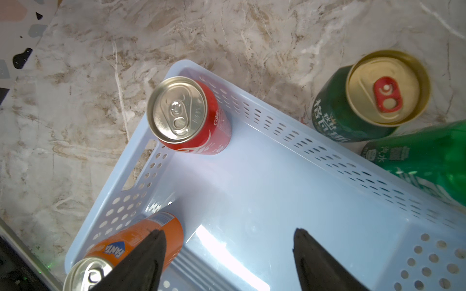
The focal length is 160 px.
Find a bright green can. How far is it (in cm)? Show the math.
Location: (376, 94)
Endpoints: (353, 65), (387, 135)
Span in pixels = √((387 − 353)² + (135 − 65)²) = 78 px
Real span ≈ 5.6 cm
Distance = focal length × real span / span in pixels = 160 × 5.6 / 78 = 11.5 cm
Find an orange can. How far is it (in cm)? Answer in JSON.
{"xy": [112, 250], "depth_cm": 14.4}
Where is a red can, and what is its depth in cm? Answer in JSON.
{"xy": [190, 125], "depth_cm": 13.6}
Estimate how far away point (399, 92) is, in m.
0.12
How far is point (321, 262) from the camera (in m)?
0.07
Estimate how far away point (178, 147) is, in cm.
14.1
